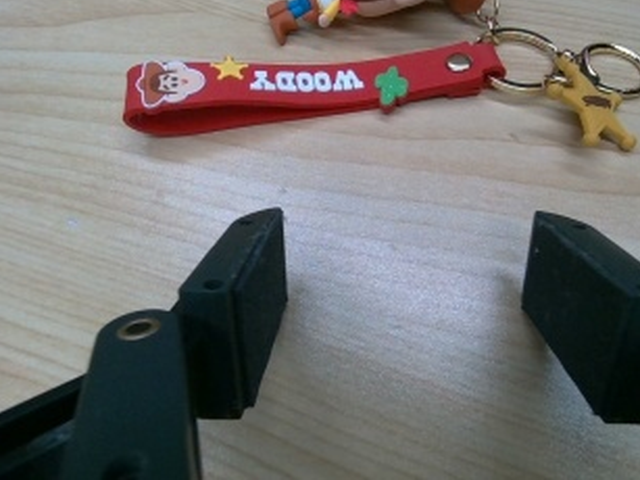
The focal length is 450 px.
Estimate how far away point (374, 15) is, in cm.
14.9
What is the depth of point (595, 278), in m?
0.072
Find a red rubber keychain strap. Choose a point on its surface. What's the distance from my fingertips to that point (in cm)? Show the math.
Where the fingertips would meet: at (404, 255), depth ≈ 11.2 cm
Red rubber keychain strap: at (188, 99), depth ≈ 12.2 cm
Forward = object depth - fingertip depth = 12.2 - 11.2 = 1.0 cm
Right of the fingertips ≈ -5.7 cm
Down from the fingertips ≈ -4.2 cm
Distance = √(forward² + right² + down²) = √(1.0² + (-5.7)² + (-4.2)²) = 7.2 cm
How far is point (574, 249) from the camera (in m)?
0.078
